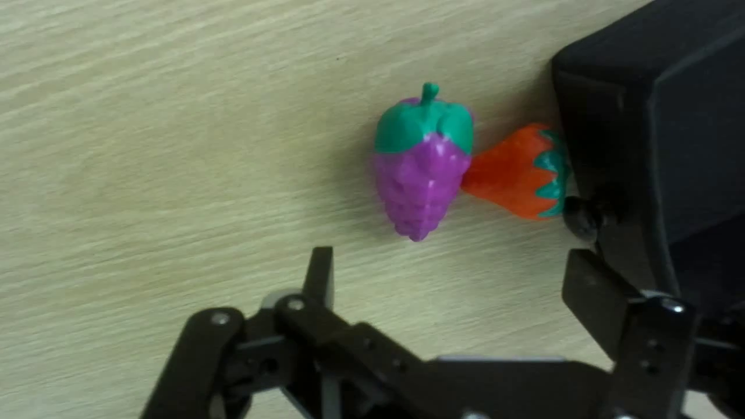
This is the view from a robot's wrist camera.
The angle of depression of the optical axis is 63°.
